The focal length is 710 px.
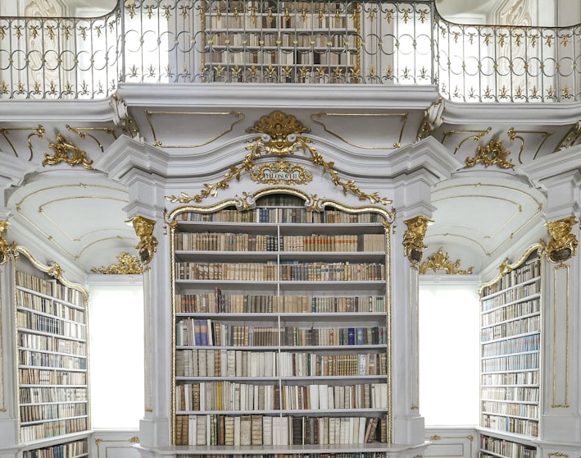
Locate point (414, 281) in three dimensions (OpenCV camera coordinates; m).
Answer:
(1.06, 0.45, 6.10)

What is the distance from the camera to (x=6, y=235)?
20.9ft

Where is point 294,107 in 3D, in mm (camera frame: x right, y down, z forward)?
(34, -991, 5796)

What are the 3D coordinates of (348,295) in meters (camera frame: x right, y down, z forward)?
(0.51, 0.58, 6.24)

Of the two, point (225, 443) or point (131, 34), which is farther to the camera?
point (131, 34)

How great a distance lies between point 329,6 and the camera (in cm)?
640

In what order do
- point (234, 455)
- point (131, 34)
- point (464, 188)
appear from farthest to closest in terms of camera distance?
point (131, 34) > point (464, 188) > point (234, 455)

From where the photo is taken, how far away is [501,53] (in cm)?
835

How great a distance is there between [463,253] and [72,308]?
4.47 meters

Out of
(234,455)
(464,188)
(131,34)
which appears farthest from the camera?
(131,34)

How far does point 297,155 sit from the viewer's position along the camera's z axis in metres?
6.14

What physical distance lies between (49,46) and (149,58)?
1160 mm

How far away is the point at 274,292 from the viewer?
245 inches

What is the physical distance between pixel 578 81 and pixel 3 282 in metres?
5.59

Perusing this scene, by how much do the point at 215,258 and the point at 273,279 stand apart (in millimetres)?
568

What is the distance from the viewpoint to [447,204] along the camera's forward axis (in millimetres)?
7296

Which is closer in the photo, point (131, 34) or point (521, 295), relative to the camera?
point (521, 295)

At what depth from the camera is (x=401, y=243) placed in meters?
6.14

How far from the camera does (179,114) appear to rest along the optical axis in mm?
5909

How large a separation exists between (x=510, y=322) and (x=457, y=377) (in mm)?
1238

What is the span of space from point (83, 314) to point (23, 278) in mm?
1489

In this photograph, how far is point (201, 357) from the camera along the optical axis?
599 cm
